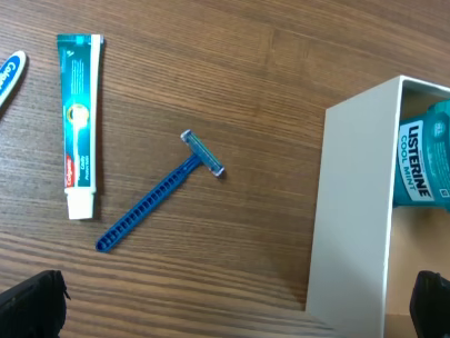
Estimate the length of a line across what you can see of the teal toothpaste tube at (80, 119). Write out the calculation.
Real size ≈ 14.1 cm
Edge pixels: (80, 35), (80, 218)
Size in the image = 218 - 35 = 183 px
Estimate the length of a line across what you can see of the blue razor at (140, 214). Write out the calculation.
Real size ≈ 10.8 cm
Edge pixels: (104, 251), (206, 149)
Size in the image = sqrt((206 - 104)^2 + (251 - 149)^2) = 144 px
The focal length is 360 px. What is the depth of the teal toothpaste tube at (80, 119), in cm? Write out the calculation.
Depth = focal length * real size / size in the image = 360 * 14.1 / 183 = 27.7 cm
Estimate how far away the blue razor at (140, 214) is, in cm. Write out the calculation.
Depth = focal length * real size / size in the image = 360 * 10.8 / 144 = 27.0 cm
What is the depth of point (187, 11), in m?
0.31
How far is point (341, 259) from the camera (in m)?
0.27
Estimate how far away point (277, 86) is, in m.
0.33
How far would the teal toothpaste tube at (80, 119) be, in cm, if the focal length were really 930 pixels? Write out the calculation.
Depth = focal length * real size / size in the image = 930 * 14.1 / 183 = 71.7 cm
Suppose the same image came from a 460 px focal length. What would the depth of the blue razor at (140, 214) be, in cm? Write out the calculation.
Depth = focal length * real size / size in the image = 460 * 10.8 / 144 = 34.5 cm
